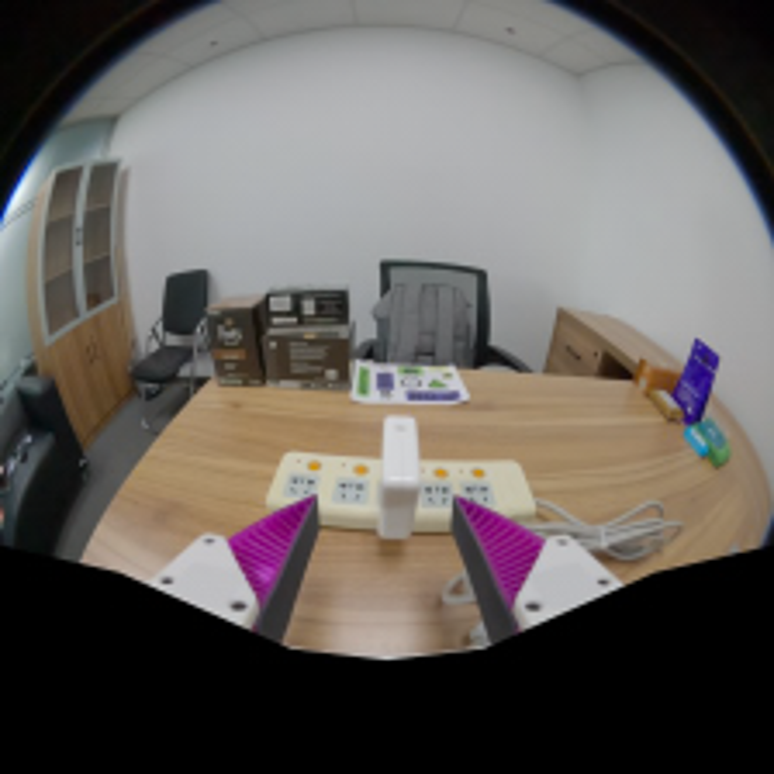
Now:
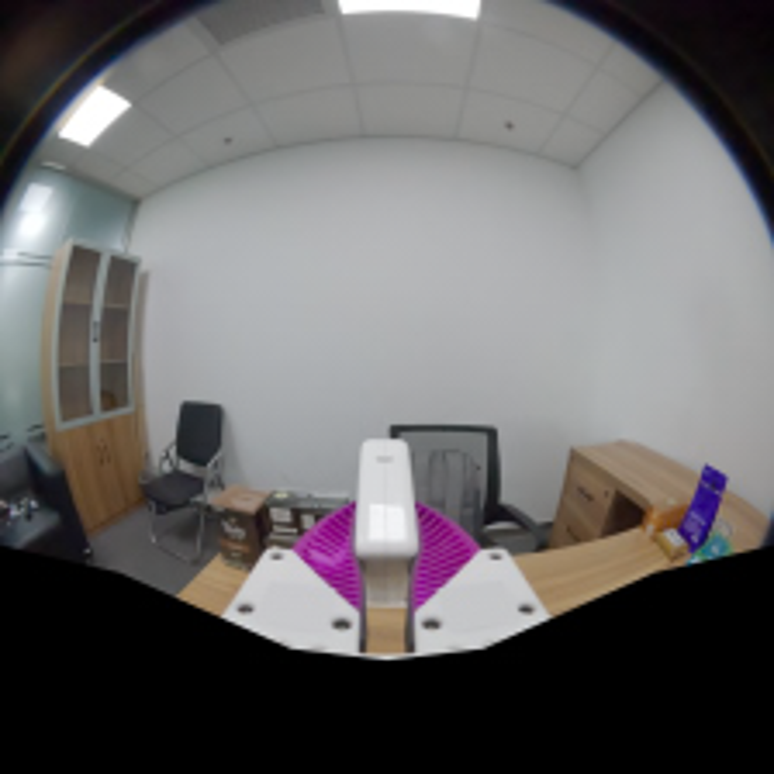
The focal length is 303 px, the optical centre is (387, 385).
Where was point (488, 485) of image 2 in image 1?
[479, 323]
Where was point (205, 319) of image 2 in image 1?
[189, 192]
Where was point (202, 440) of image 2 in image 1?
[188, 308]
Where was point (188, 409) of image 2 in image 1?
[173, 281]
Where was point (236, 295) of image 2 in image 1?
[221, 163]
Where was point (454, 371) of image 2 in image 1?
[444, 221]
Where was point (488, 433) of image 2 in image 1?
[478, 275]
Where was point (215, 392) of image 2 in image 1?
[200, 259]
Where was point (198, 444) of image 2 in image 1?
[185, 312]
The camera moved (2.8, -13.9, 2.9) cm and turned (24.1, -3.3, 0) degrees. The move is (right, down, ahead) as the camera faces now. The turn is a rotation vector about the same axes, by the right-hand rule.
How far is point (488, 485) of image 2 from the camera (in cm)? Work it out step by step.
Same point in image 1: (479, 323)
Lens distortion: too large to triangulate
Estimated depth ≈ 103.1 cm
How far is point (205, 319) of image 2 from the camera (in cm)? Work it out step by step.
Same point in image 1: (189, 192)
Lens distortion: too large to triangulate
Estimated depth ≈ 159.8 cm
